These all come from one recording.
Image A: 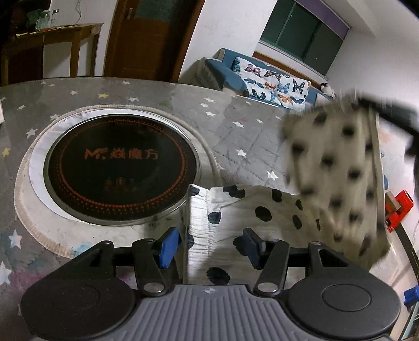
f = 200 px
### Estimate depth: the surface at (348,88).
About 8.1 feet

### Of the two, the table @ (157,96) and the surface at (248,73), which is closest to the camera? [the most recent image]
The table @ (157,96)

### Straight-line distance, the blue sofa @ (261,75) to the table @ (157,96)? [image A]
About 6.3 feet

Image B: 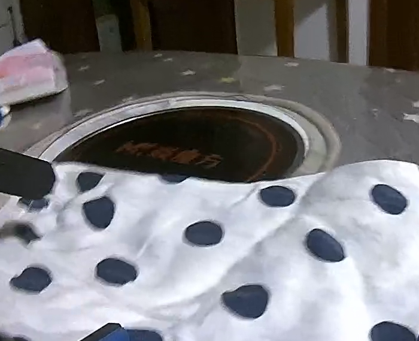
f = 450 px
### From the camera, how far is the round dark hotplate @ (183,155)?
About 1.3 feet

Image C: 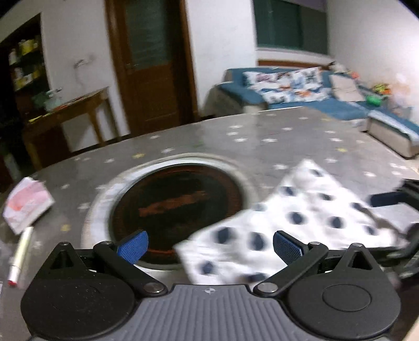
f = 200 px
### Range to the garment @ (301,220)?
About 0.7 feet

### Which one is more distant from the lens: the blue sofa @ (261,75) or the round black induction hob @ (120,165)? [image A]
The blue sofa

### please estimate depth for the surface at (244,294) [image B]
About 0.6 feet

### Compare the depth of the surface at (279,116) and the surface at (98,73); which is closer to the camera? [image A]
The surface at (279,116)

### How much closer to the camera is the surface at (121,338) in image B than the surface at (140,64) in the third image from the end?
5.6 feet

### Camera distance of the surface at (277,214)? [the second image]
About 0.7 feet

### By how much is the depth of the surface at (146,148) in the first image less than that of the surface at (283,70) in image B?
1.0 feet

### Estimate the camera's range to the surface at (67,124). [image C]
About 5.6 feet

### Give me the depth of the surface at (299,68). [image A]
About 8.1 feet

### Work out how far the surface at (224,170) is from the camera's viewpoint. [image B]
About 1.2 feet

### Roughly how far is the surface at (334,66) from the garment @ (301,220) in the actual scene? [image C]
About 10.6 feet

